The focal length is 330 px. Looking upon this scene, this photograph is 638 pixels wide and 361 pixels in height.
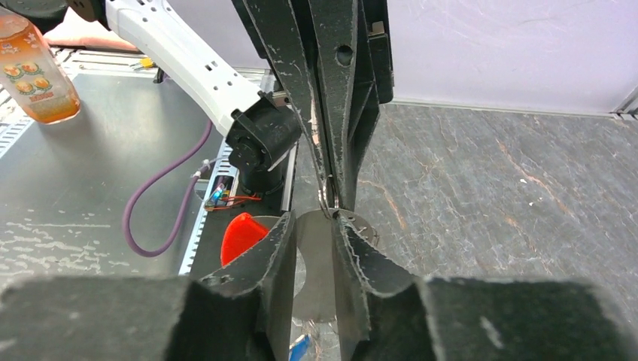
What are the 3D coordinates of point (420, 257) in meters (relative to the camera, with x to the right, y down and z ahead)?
(0.140, 0.103, 0.442)

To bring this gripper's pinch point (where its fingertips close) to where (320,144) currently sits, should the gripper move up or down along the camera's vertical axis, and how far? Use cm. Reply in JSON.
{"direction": "up", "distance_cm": 3.5}

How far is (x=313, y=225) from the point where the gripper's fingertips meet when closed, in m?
0.016

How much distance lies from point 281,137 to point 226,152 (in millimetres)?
181

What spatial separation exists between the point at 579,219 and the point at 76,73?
949mm

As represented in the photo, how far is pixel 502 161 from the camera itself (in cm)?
56.5

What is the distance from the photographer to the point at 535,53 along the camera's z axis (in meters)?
0.640

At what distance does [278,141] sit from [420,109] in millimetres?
368

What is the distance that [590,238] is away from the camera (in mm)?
474

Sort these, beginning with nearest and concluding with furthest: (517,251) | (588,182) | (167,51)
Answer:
(167,51) → (517,251) → (588,182)

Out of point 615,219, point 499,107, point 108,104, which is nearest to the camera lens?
point 615,219

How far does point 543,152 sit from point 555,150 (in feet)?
0.088

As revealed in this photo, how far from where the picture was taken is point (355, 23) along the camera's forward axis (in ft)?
0.468

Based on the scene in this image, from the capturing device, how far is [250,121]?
379mm

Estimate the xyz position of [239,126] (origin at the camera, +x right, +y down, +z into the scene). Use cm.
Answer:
(-9.0, -6.4, 37.8)

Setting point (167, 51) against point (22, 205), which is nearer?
point (167, 51)

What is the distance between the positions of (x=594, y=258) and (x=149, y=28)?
2.147ft

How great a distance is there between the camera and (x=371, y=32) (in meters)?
0.170

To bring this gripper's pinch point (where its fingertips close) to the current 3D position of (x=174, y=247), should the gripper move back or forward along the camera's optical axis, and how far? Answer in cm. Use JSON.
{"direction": "forward", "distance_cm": 28.2}

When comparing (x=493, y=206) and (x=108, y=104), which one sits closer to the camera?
(x=493, y=206)

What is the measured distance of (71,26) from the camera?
0.726 metres

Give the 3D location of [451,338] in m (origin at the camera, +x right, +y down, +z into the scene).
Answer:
(0.013, 0.015, 0.031)

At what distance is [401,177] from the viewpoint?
20.88 inches

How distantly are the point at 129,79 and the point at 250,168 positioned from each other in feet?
1.408

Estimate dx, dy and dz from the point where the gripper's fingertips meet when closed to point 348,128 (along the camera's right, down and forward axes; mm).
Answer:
(18, -45, 23)

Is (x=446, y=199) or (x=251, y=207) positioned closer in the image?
(x=251, y=207)

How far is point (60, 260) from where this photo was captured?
1.346 feet
